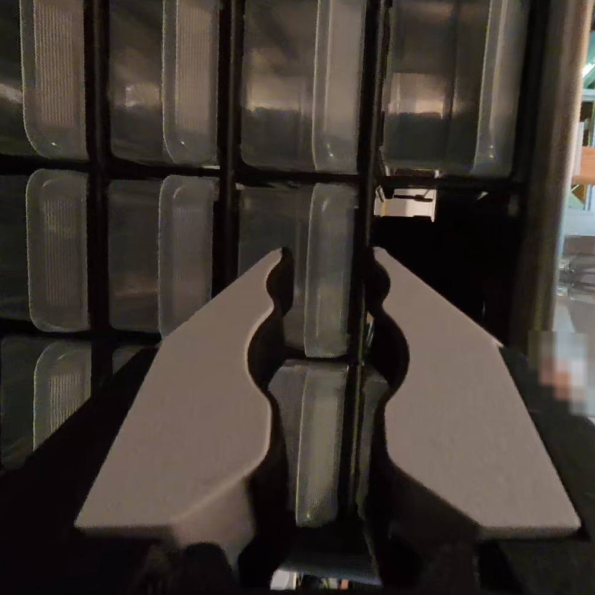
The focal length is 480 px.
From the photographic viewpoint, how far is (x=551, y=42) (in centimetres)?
12.6

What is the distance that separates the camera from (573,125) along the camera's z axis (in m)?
0.128

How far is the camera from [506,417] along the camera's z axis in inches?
3.02

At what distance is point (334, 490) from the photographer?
16.4cm

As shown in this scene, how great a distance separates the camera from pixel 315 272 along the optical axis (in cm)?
15.4

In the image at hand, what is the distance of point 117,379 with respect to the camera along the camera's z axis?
89mm

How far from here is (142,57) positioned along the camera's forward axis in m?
0.163

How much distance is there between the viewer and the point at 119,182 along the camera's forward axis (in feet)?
0.556

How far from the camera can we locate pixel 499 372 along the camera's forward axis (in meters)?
0.086
